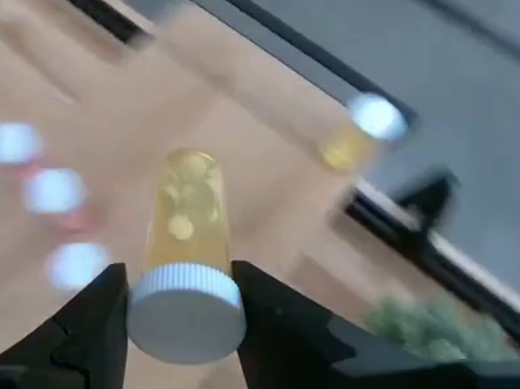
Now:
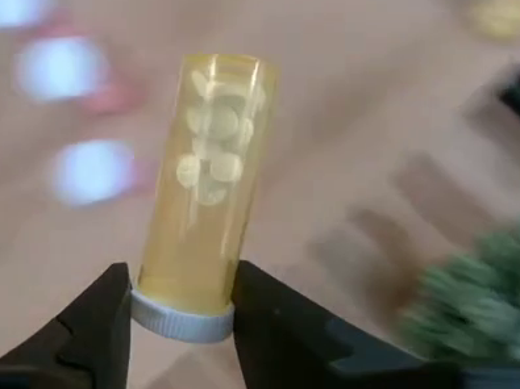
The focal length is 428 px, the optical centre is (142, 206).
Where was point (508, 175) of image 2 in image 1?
[366, 267]
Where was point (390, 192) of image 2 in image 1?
hidden
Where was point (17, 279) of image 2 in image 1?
out of view
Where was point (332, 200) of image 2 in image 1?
hidden
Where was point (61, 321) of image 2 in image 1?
on the gripper
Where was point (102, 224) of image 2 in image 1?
hidden
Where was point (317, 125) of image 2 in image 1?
[236, 229]
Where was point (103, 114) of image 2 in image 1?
[75, 230]
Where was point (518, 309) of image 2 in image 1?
hidden
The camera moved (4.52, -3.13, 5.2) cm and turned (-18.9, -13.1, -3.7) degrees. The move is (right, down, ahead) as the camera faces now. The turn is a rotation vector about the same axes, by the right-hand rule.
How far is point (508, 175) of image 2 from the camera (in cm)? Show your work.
Same point in image 1: (366, 267)
Lens distortion: small
With the camera's turn undone = (366, 267) rotated by (18.9, 13.1, 3.7) degrees = (511, 143)
Shift in y = 143 − 175 = -32 px
Pixels from centre = 143 − 206 = -63 px
Depth = (focal length × move down − pixels from centre × move ahead) / shift = (428 × (-3.13) − (-63) × 5.2) / (-32) = (-1339.64 − (-327.6)) / (-32) = -1012.04 / (-32) = 31.6 cm
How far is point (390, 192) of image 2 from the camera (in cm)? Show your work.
Same point in image 1: hidden, so can't triangulate
Depth by eye ≈ 34.4 cm
